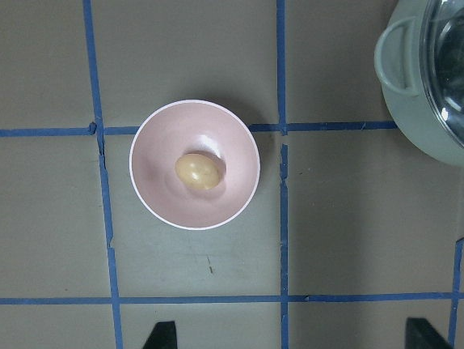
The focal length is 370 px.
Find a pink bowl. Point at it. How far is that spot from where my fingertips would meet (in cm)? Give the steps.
Where the fingertips would meet: pixel (288, 330), depth ≈ 16.0 cm
Pink bowl: pixel (184, 127), depth ≈ 47.0 cm
Forward = object depth − fingertip depth = 47.0 − 16.0 = 31.0 cm
Right of the fingertips ≈ -10.6 cm
Down from the fingertips ≈ -14.3 cm
Straight-line distance = √(forward² + right² + down²) = √(31.0² + (-10.6)² + (-14.3)²) = 35.7 cm
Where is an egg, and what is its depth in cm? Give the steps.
Position in the image: (196, 170)
Opposite edges: (188, 154), (206, 190)
Apparent size = √((206 − 188)² + (190 − 154)²) = 40 px
Physical size ≈ 5.0 cm
Distance = focal length × physical size ÷ apparent size = 370 × 5.0 ÷ 40 = 46.2 cm
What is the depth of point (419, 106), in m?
0.369
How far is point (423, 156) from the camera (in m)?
0.491
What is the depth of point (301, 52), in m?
0.469
